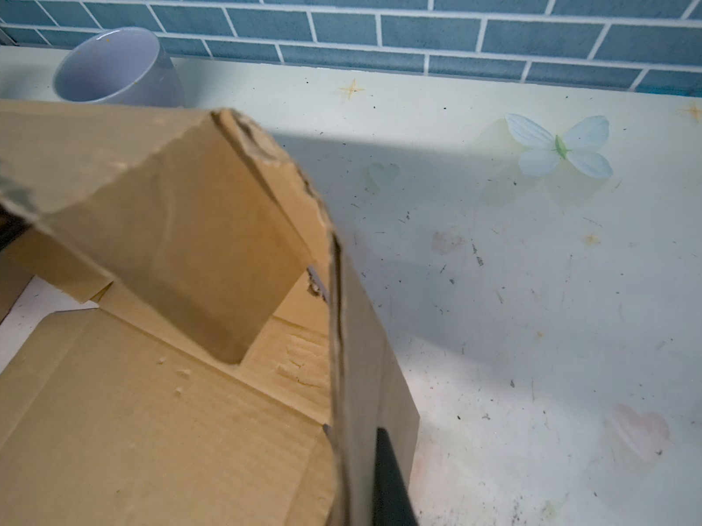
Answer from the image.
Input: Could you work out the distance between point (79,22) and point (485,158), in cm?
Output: 67.9 centimeters
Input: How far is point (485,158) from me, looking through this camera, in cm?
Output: 31.8 centimeters
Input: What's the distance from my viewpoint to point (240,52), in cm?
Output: 47.8 centimeters
